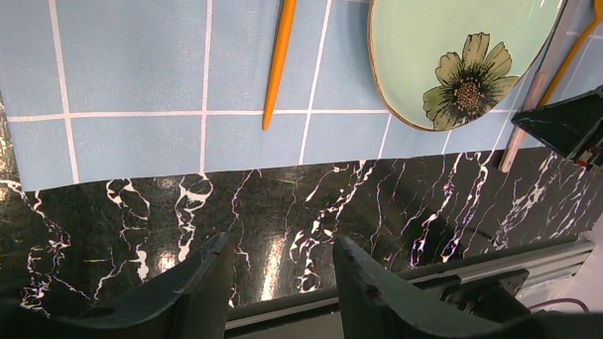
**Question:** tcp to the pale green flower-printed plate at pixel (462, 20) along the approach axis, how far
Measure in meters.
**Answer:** The forward offset of the pale green flower-printed plate at pixel (462, 20) from the gripper's fingertips along the gripper's pointing direction is 0.225 m.

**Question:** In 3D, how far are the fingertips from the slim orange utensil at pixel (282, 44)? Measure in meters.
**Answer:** The slim orange utensil at pixel (282, 44) sits 0.159 m from the gripper's fingertips.

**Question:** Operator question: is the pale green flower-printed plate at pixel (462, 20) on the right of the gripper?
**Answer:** Yes

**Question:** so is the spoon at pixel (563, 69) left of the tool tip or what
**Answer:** No

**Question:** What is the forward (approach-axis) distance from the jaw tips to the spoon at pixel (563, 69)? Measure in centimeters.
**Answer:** The fingertips would draw level with the spoon at pixel (563, 69) after a forward move of 28.2 cm.

